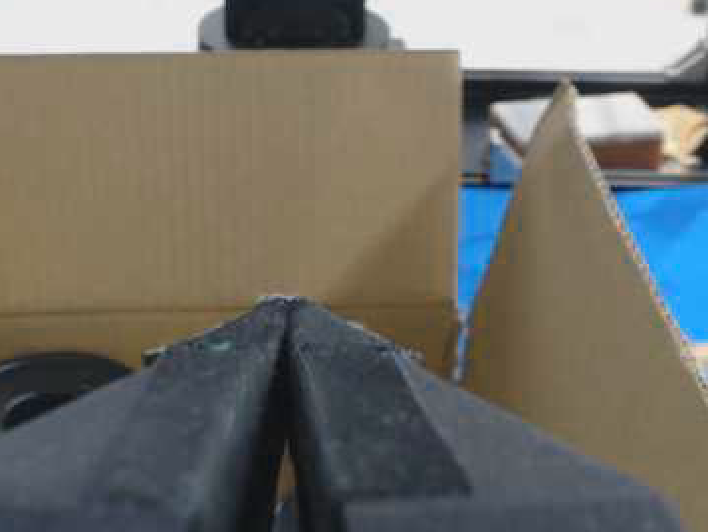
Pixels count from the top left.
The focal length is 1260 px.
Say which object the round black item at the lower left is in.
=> The round black item is in the open cardboard box.
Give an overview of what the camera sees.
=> Dark gripper fingers reach forward over an open brown cardboard box with its flaps raised. A round black object is at the lower left, partly hidden by the gripper. Behind the box are a bright blue surface, a dark shelf-like ledge with a few blurry items on it, and a bright white area at the top.
From point (355, 86), how far is the box at (203, 175)? (Unit: centimetres)
=> 6.5
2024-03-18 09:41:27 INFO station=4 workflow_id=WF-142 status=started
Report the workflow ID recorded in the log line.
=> WF-142
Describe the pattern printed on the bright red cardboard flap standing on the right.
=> The cardboard flap on the right is plain brown, not bright red, and no printed pattern is visible on it.
